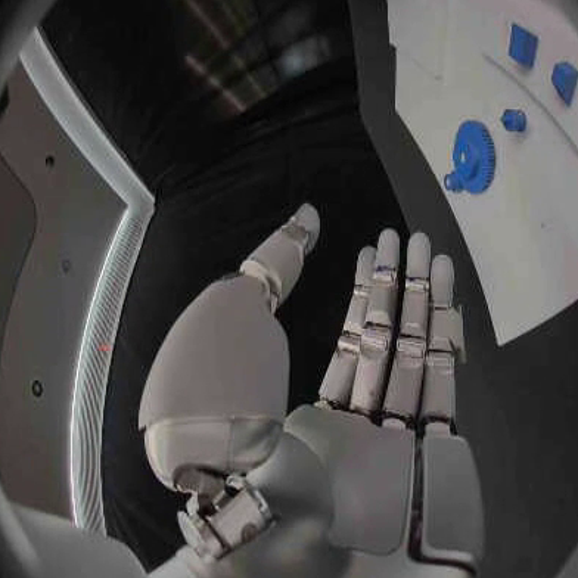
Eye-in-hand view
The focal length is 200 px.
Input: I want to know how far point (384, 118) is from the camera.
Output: 401 millimeters
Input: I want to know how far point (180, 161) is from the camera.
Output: 1326 millimeters
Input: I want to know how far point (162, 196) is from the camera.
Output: 1477 millimeters
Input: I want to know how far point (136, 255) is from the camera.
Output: 1305 millimeters
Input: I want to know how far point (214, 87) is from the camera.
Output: 900 millimeters
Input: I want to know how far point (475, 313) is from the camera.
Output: 184 millimeters
